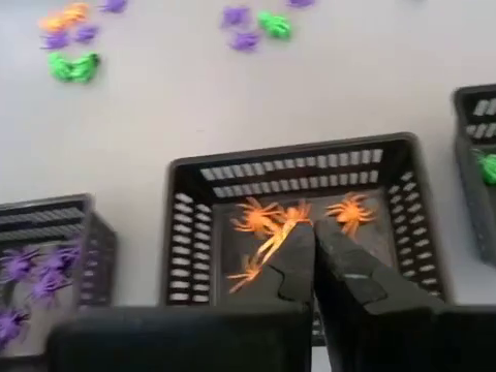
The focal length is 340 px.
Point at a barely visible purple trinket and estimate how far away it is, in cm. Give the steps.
Pixel: (245, 39)
Edges: (231, 41), (258, 41)
Apparent size = 258 - 231 = 27 px
Physical size ~ 2.6 cm
Depth = focal length * physical size / apparent size = 340 * 2.6 / 27 = 32.7 cm
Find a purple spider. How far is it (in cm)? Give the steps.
Pixel: (8, 319)
Edges: (8, 342), (10, 308)
Apparent size = sqrt((10 - 8)**2 + (342 - 308)**2) = 34 px
Physical size ~ 2.4 cm
Depth = focal length * physical size / apparent size = 340 * 2.4 / 34 = 24.0 cm
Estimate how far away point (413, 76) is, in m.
0.272
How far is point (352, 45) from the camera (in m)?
0.292
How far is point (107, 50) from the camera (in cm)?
33.8
